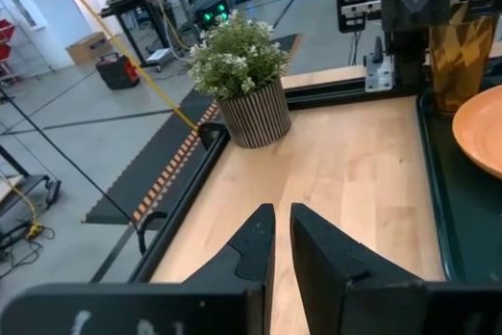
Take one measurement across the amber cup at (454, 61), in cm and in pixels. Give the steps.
Actual size ≈ 8.1 cm
Edge pixels: (430, 56), (485, 68)
Apparent size = √((485 − 430)² + (68 − 56)²) = 56 px
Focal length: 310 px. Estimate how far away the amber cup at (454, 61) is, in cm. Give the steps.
Depth = focal length × actual size ÷ apparent size = 310 × 8.1 ÷ 56 = 44.8 cm
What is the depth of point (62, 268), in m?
1.856
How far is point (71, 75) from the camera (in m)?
5.528
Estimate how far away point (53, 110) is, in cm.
446.4
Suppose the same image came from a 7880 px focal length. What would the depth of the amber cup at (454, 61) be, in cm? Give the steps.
Depth = focal length × actual size ÷ apparent size = 7880 × 8.1 ÷ 56 = 1139.8 cm
